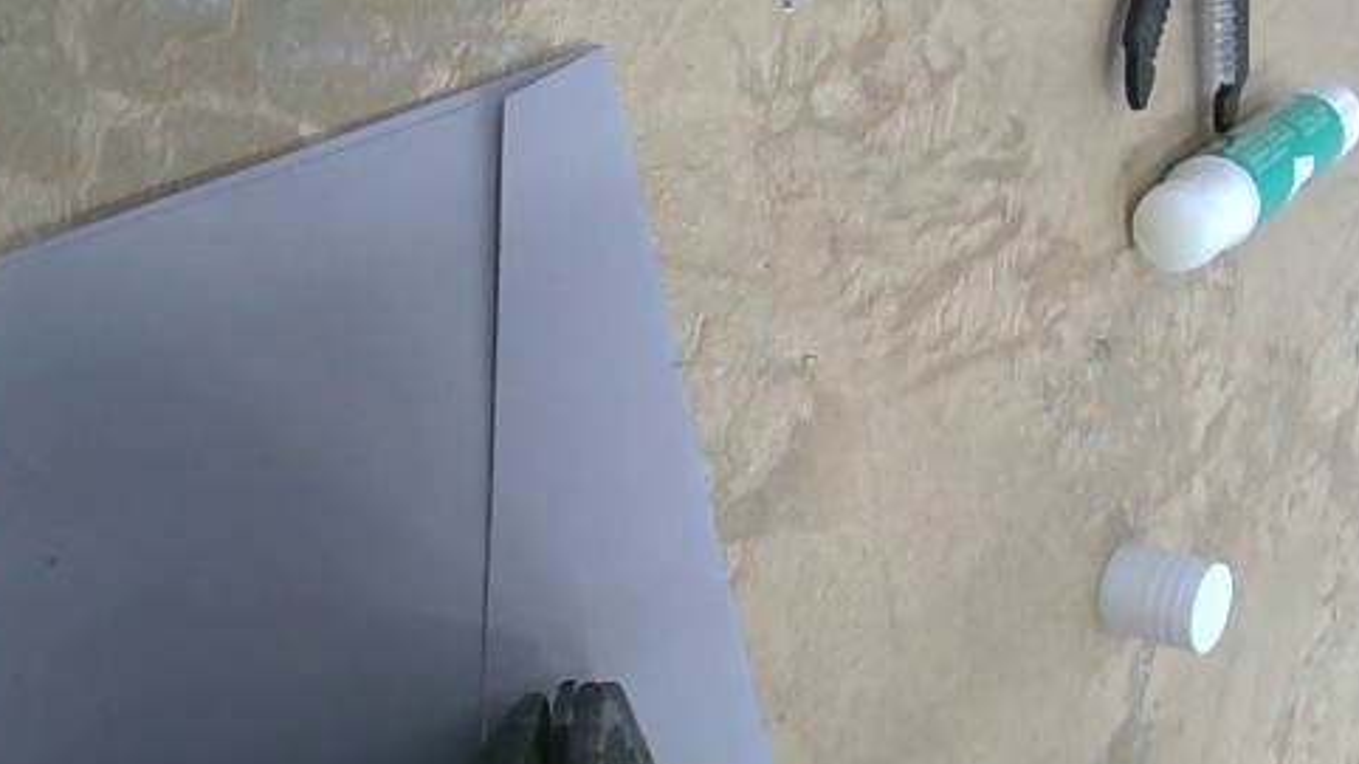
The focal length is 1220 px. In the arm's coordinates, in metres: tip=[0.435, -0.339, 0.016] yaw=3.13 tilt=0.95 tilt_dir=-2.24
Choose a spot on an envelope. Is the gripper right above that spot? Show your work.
Envelope: at (71, 570)
Spot straight below the gripper: (538, 691)
Offset right in the image ~ -0.055 m
Offset up in the image ~ 0.022 m
Image right, in the arm's axes = (cos(yaw), sin(yaw)) = (cos(3.13), sin(3.13)) = (-1.000, 0.012)
Image up, in the arm's axes = (-sin(yaw), cos(yaw)) = (-0.012, -1.000)
Move = offset right * image right + offset up * image up = -0.055 * (-1.000, 0.012) + 0.022 * (-0.012, -1.000) = (0.055, -0.023) m
New position = tip + move = (0.435, -0.339) + (0.055, -0.023) = (0.490, -0.362) m
Distance to move = sqrt(0.055**2 + (-0.023)**2) = 0.060 m
Lined up (within 0.02 m)? 0.060 >= 0.02, so no
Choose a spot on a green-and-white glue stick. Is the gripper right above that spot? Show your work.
Green-and-white glue stick: at (1233, 184)
Spot straight below the gripper: (538, 691)
Offset right in the image ~ 0.155 m
Offset up in the image ~ 0.074 m
Image right, in the arm's axes = (cos(yaw), sin(yaw)) = (cos(3.13), sin(3.13)) = (-1.000, 0.012)
Image up, in the arm's axes = (-sin(yaw), cos(yaw)) = (-0.012, -1.000)
Move = offset right * image right + offset up * image up = 0.155 * (-1.000, 0.012) + 0.074 * (-0.012, -1.000) = (-0.156, -0.072) m
New position = tip + move = (0.435, -0.339) + (-0.156, -0.072) = (0.279, -0.411) m
Distance to move = sqrt((-0.156)**2 + (-0.072)**2) = 0.172 m
Lined up (within 0.02 m)? 0.172 >= 0.02, so no
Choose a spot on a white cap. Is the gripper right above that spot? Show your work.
White cap: at (1165, 593)
Spot straight below the gripper: (538, 691)
Offset right in the image ~ 0.156 m
Offset up in the image ~ -0.008 m, after correcting for the viewing angle (in raw pixels, the point is above the landing spot)
Image right, in the arm's axes = (cos(yaw), sin(yaw)) = (cos(3.13), sin(3.13)) = (-1.000, 0.012)
Image up, in the arm's axes = (-sin(yaw), cos(yaw)) = (-0.012, -1.000)
Move = offset right * image right + offset up * image up = 0.156 * (-1.000, 0.012) + (-0.008) * (-0.012, -1.000) = (-0.156, 0.010) m
New position = tip + move = (0.435, -0.339) + (-0.156, 0.010) = (0.279, -0.329) m
Distance to move = sqrt((-0.156)**2 + 0.010**2) = 0.156 m
Lined up (within 0.02 m)? 0.156 >= 0.02, so no
